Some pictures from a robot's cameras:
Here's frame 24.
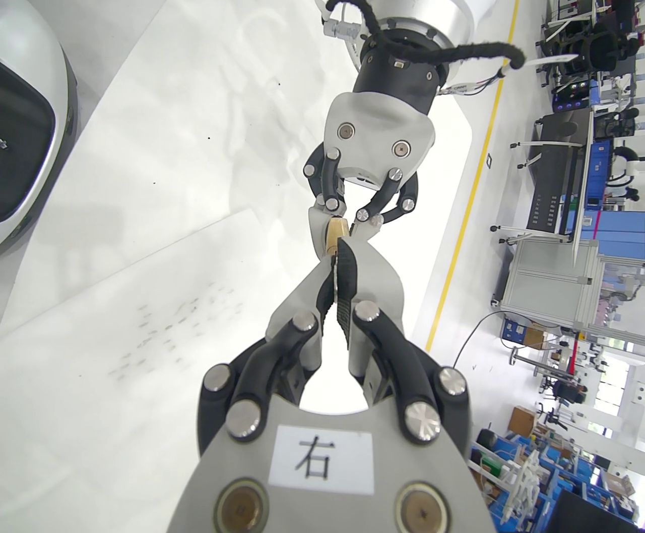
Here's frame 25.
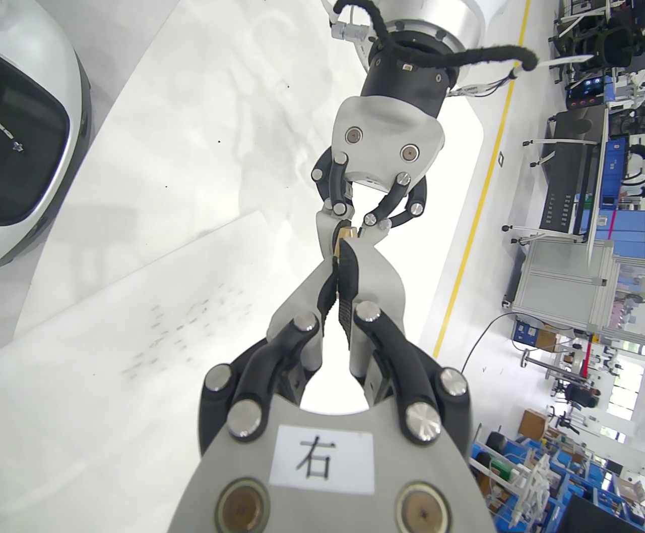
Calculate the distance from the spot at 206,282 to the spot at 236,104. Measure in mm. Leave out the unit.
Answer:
210
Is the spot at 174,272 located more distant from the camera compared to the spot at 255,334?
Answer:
no
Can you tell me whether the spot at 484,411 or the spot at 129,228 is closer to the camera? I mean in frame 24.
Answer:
spot at 129,228
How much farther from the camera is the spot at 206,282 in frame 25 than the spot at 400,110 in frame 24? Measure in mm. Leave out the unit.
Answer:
122
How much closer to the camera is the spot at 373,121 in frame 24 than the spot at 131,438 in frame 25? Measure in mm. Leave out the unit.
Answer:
83
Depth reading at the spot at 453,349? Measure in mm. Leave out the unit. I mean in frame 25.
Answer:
2174
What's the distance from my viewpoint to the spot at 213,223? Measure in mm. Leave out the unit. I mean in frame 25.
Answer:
272
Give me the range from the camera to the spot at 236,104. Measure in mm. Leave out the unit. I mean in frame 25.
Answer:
269
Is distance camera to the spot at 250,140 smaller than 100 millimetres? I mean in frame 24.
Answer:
no
